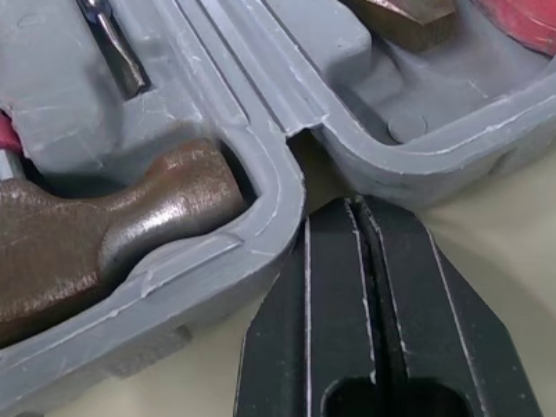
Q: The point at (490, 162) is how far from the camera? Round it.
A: Estimated at 9 cm.
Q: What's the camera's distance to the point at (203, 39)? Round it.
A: Looks like 10 cm.
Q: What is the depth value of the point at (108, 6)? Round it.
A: Roughly 12 cm.
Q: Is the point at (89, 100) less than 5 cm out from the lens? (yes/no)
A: No
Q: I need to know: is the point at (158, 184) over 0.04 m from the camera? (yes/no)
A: Yes
